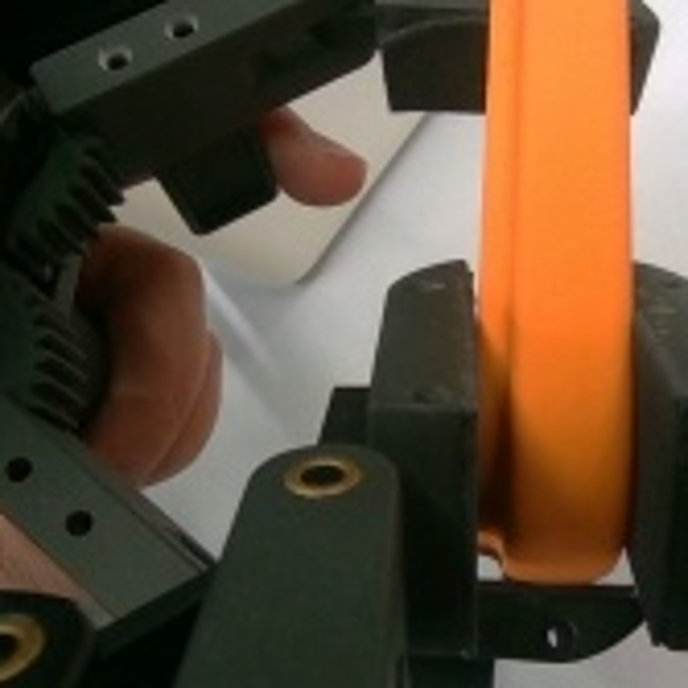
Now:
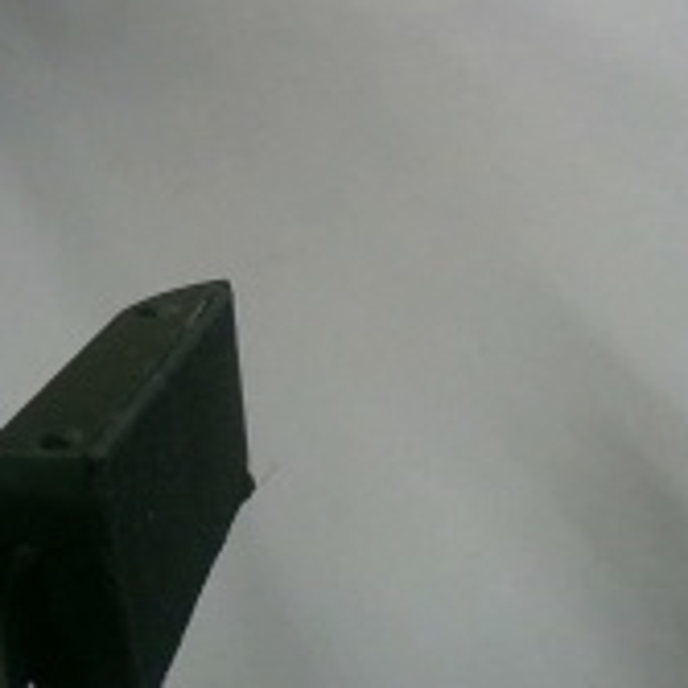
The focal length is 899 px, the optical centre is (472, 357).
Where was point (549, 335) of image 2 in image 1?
out of view
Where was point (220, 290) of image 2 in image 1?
on the gripper
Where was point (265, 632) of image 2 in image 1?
out of view
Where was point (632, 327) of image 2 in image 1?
out of view
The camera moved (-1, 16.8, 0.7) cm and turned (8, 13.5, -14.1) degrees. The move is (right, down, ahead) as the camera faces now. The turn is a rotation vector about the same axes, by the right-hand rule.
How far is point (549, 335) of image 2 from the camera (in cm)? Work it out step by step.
Match in image 1: out of view, so can't triangulate
Depth by eye ≈ 17.4 cm
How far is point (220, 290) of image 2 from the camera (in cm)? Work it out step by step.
Match in image 1: it moves with the camera, so can't triangulate
Depth by eye ≈ 10.1 cm
